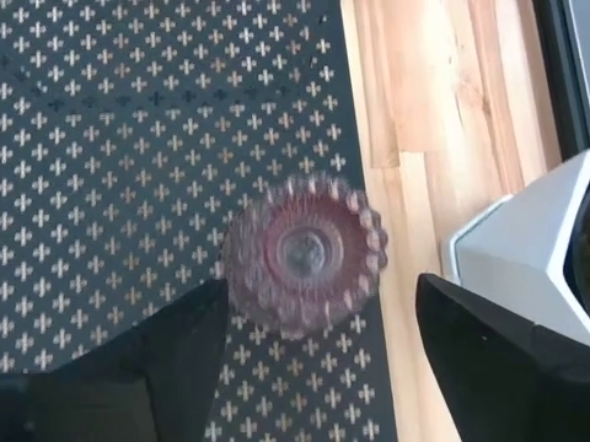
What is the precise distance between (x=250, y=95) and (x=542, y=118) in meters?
0.309

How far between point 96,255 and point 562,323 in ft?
0.790

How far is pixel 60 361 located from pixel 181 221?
0.082 meters

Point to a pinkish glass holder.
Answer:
(304, 255)

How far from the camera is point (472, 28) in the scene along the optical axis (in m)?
0.384

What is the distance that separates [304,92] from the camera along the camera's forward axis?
0.208m

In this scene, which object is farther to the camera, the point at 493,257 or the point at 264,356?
the point at 493,257

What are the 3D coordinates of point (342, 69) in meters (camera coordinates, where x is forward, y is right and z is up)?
(0.212, 0.025, 0.080)

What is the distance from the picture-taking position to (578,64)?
1.215ft

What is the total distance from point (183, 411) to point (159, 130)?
15.7 centimetres

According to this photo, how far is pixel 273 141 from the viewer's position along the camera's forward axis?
0.202 metres

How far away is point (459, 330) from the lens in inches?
3.37

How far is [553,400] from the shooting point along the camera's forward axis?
6.0 cm

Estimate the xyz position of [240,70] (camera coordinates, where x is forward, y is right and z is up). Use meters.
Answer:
(0.206, -0.028, 0.078)

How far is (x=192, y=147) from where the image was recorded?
0.647 feet

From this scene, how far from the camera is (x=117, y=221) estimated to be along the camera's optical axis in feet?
0.615

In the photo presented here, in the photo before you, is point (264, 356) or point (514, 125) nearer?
point (264, 356)

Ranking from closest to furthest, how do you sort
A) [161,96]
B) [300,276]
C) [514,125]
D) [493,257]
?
[300,276] < [161,96] < [493,257] < [514,125]
